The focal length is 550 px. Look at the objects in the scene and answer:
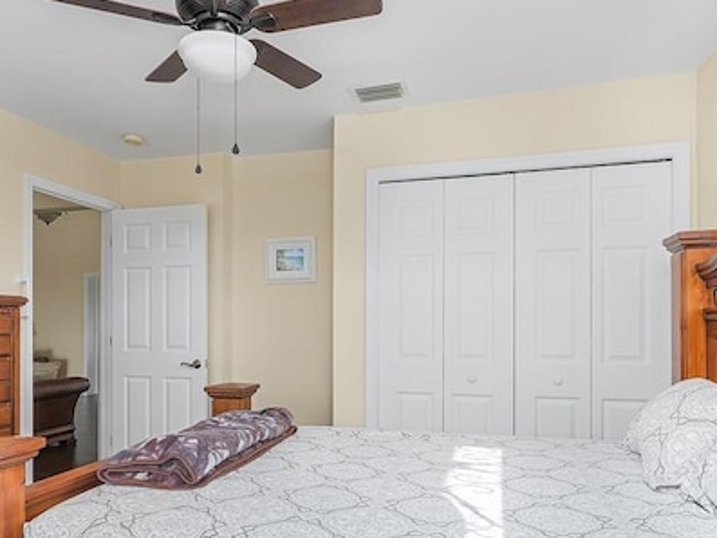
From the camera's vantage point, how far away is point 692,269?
2.32 m

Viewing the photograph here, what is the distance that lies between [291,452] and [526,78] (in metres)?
2.34

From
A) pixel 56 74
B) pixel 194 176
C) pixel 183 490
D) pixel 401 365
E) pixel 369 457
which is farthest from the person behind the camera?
pixel 194 176

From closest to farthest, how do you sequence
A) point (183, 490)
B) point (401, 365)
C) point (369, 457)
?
point (183, 490)
point (369, 457)
point (401, 365)

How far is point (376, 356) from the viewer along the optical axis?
343 centimetres

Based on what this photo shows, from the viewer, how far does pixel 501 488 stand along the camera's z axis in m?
1.56

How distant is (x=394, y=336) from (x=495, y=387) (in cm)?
67

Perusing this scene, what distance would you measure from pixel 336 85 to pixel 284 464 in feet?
7.04

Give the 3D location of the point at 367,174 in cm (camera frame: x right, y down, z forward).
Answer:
(5, -59, 354)

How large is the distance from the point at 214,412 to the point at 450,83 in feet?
7.09

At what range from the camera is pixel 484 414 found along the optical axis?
129 inches

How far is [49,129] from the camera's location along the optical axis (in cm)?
364

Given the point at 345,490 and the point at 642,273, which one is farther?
the point at 642,273

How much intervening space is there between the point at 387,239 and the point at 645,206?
143 cm

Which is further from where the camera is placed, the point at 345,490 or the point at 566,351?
the point at 566,351

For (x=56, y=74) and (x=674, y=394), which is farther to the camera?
(x=56, y=74)

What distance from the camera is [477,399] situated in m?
3.28

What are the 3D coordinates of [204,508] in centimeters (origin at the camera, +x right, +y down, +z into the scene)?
(-39, 60, 132)

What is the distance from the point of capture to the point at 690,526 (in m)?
1.27

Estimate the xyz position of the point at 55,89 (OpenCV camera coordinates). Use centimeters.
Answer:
(-169, -99, 305)

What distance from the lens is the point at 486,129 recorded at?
11.1 feet

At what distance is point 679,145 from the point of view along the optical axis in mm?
3084

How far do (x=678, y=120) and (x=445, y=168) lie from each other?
1.23 m
